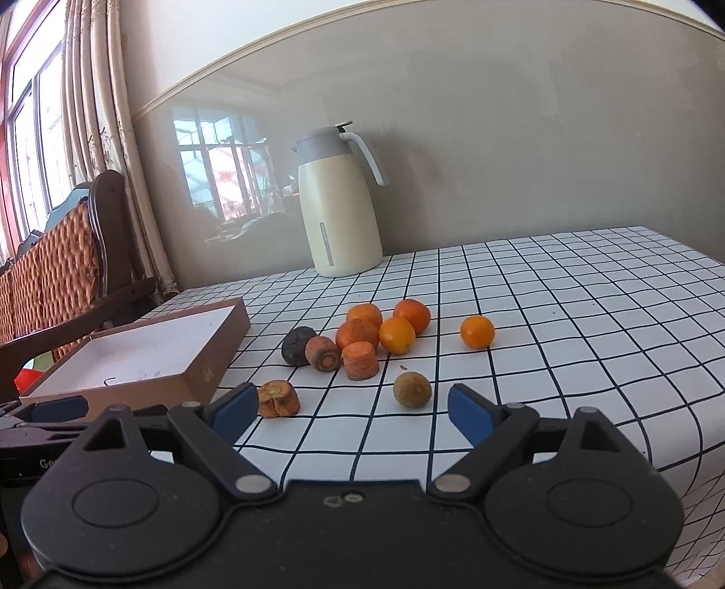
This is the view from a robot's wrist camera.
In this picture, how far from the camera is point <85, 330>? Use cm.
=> Maybe 57.5 cm.
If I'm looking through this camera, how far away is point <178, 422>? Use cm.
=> Close to 7.5 cm.
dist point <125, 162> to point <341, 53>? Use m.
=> Looks like 0.646 m.
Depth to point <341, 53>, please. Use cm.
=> Roughly 56.4 cm from the viewpoint.
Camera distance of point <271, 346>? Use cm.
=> The depth is 40.1 cm.
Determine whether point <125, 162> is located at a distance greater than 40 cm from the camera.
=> Yes
